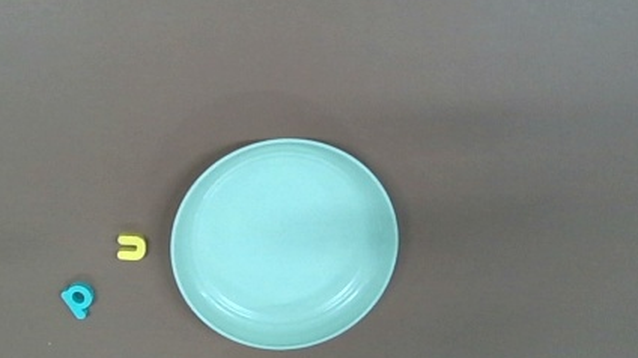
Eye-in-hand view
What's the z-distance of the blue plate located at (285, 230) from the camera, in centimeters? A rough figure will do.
52
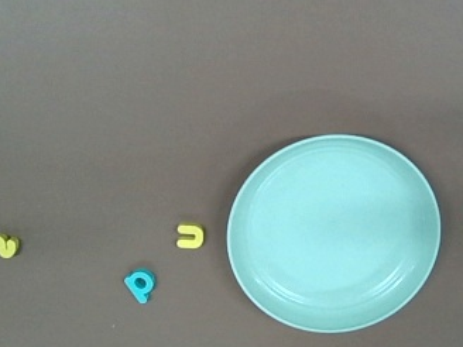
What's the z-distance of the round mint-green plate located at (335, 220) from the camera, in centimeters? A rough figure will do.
52
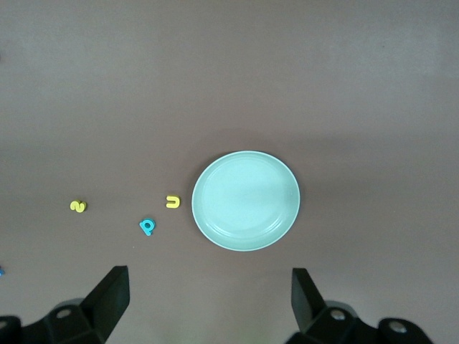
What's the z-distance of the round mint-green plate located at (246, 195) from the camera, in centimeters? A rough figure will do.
52
